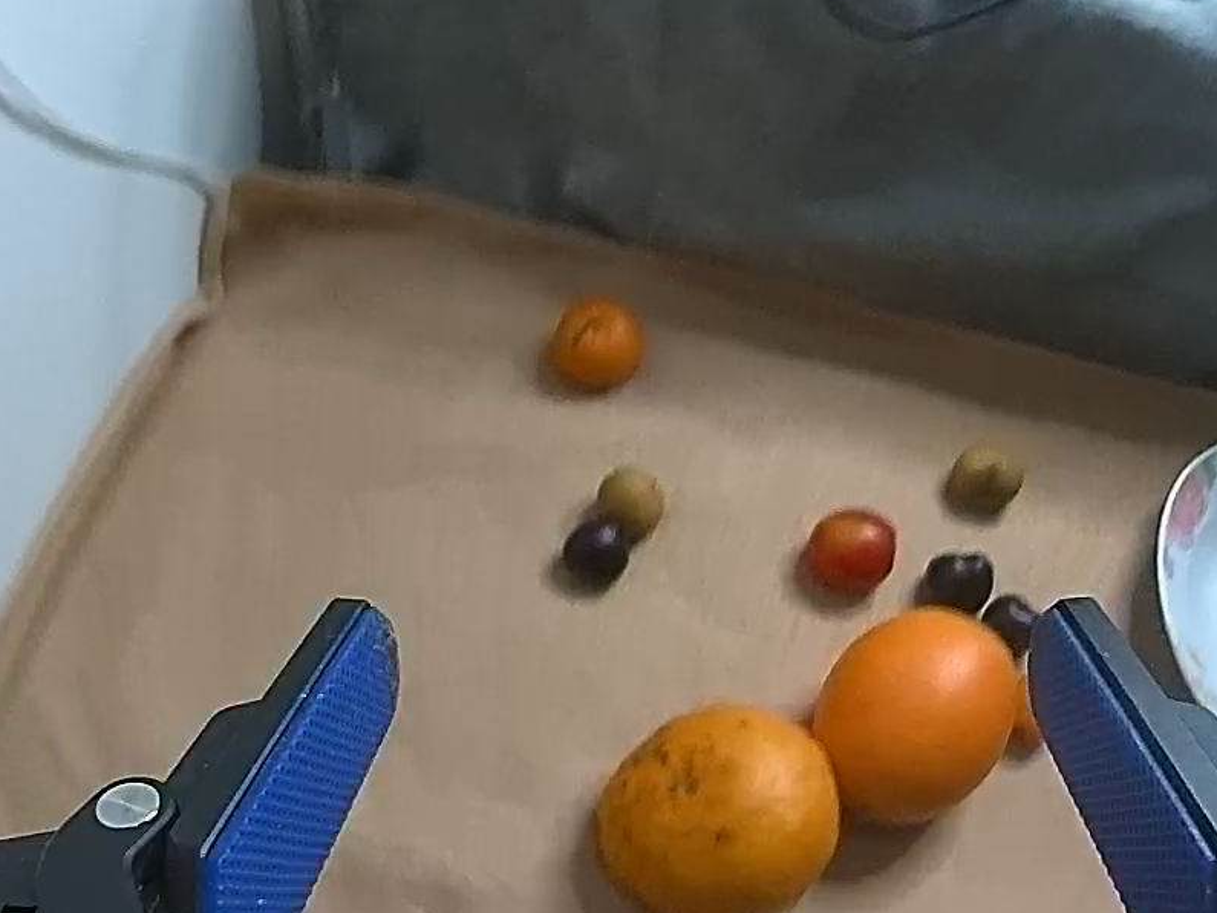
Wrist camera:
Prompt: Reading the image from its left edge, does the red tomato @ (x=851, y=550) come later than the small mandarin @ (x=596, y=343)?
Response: yes

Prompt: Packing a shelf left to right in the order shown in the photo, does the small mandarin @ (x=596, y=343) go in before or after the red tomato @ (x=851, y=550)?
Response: before

